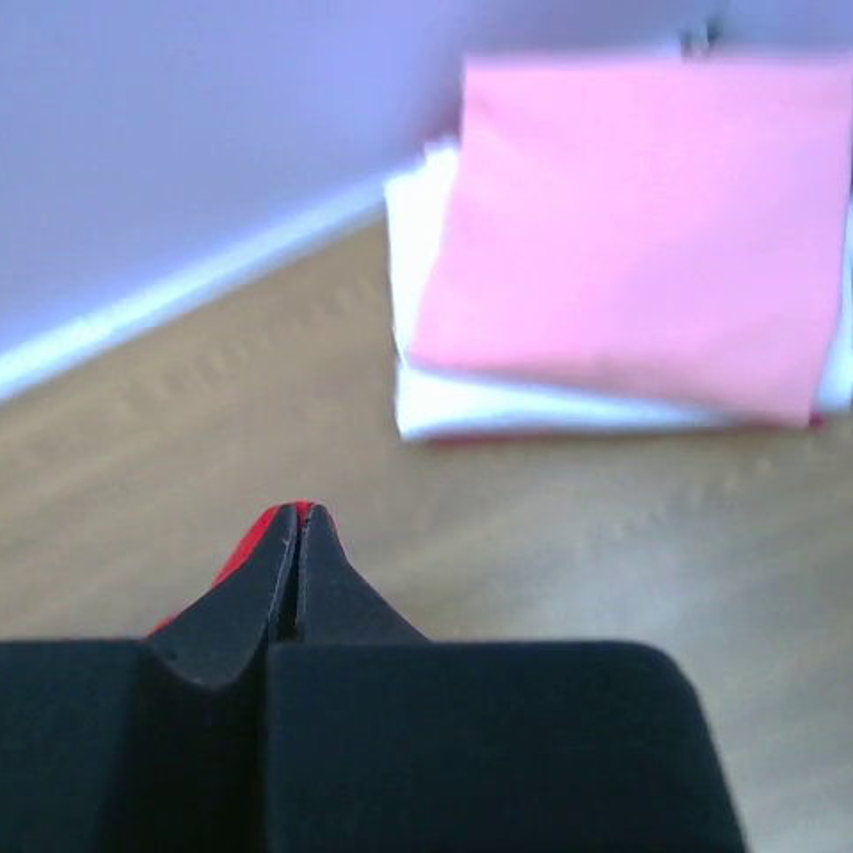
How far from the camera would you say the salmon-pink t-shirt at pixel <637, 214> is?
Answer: Roughly 406 millimeters
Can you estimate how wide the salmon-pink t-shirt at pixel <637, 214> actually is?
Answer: Roughly 220 millimeters
